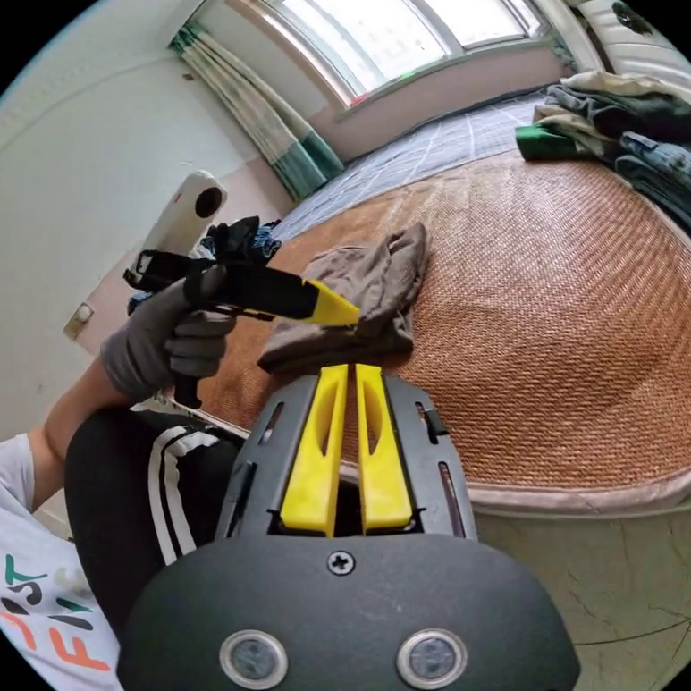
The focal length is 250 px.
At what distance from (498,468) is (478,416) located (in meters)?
0.05

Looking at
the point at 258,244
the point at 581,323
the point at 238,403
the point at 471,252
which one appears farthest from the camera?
the point at 258,244

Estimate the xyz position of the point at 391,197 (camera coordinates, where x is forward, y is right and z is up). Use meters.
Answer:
(0.697, 0.136, 0.459)

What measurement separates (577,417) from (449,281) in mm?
224

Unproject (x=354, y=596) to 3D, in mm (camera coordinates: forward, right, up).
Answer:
(34, 1, -50)

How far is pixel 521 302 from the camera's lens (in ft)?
0.70

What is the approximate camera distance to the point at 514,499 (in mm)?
127

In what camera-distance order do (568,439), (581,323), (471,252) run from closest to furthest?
(568,439)
(581,323)
(471,252)

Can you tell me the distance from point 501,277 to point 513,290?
0.103ft

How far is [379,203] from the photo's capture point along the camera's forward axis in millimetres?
714

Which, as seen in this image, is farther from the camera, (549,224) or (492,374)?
(549,224)

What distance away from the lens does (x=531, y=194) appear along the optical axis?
0.32m

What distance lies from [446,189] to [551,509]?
25.68 inches

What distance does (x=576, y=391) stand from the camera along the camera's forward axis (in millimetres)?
138

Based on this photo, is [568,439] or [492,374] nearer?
[568,439]

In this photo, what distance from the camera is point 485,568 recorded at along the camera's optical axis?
1.39 inches

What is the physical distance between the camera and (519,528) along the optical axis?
0.392 feet

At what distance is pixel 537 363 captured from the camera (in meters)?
0.17

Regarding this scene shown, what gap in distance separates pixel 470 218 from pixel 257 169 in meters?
2.67

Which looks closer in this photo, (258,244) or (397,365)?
(397,365)

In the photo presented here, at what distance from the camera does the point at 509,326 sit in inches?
8.14

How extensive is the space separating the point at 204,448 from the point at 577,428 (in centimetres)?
48.3

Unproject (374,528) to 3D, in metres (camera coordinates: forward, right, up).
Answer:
(0.056, 0.007, -0.049)
